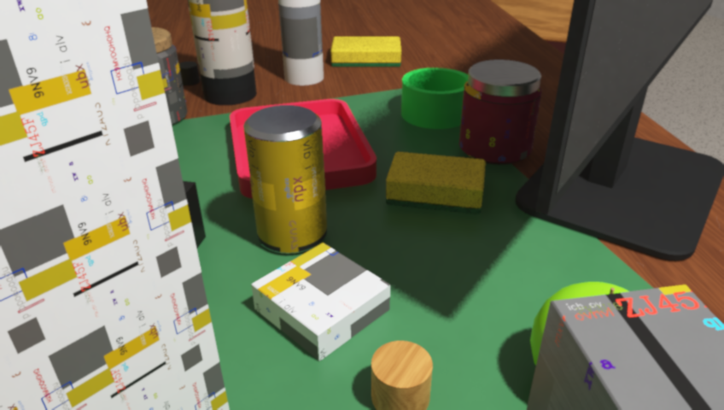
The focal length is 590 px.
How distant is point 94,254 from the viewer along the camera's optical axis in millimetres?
260

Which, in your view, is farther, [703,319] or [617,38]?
[617,38]

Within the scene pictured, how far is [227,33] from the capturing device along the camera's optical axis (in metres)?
0.773

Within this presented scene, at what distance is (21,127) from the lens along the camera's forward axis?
218 millimetres

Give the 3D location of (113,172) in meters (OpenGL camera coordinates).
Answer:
(-0.106, 0.014, -0.252)

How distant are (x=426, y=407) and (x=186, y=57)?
789 millimetres

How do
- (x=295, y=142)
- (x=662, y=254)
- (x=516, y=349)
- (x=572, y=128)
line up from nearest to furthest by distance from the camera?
(x=572, y=128), (x=516, y=349), (x=295, y=142), (x=662, y=254)

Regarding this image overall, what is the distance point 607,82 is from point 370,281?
223 mm

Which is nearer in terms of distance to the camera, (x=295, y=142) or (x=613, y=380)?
(x=613, y=380)

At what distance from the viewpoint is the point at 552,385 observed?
0.878ft

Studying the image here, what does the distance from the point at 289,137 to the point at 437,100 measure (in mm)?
312

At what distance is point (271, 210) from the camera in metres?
0.512

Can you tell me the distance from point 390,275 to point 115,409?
10.37 inches

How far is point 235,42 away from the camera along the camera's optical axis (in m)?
0.784

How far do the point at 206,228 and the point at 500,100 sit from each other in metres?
0.334

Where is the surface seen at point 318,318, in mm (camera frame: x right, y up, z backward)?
(-32, -83, -431)

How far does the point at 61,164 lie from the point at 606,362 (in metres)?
0.229

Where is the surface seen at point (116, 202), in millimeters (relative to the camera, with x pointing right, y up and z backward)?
(-108, 1, -258)

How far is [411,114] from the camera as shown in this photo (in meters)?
0.762

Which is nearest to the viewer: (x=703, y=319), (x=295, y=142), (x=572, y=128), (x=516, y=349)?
(x=703, y=319)

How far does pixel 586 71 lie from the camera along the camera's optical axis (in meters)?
0.330

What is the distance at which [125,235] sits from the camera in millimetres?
268

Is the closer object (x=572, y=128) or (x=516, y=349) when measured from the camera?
(x=572, y=128)
